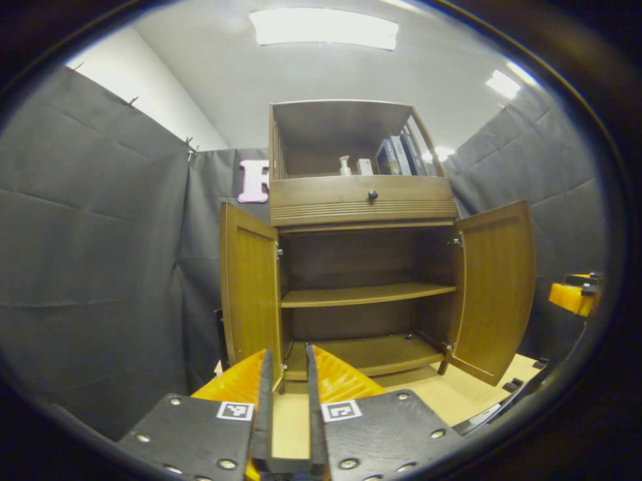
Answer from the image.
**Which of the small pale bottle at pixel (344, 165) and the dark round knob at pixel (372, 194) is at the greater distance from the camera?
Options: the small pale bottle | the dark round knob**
the small pale bottle

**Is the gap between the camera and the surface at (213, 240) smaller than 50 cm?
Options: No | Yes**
No

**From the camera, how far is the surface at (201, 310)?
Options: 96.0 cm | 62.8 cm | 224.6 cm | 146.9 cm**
96.0 cm

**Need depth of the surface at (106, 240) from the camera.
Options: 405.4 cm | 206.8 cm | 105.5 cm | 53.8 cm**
53.8 cm

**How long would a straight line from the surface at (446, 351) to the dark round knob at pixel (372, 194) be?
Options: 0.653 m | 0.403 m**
0.653 m

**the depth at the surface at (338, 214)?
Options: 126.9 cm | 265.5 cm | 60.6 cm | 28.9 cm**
60.6 cm

